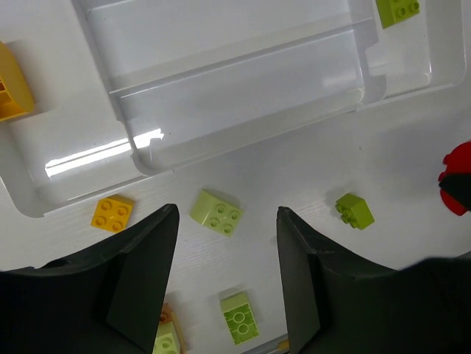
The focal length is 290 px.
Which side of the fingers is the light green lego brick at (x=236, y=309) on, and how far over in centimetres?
0.7 cm to the right

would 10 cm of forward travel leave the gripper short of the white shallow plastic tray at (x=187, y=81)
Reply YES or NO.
YES

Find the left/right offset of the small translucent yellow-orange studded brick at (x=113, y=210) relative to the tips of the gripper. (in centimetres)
11.2 cm to the left

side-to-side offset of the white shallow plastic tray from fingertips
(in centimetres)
4.3 cm to the left

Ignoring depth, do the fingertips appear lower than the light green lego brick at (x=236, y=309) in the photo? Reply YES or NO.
NO

